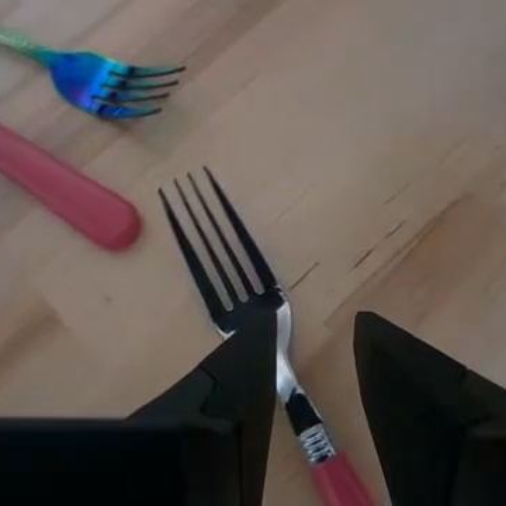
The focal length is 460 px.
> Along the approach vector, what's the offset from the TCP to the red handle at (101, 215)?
Something like 0.064 m.
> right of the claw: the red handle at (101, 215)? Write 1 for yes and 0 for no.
0
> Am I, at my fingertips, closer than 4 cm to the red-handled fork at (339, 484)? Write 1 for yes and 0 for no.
0
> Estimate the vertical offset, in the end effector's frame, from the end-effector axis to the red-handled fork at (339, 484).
Move 0.058 m down.
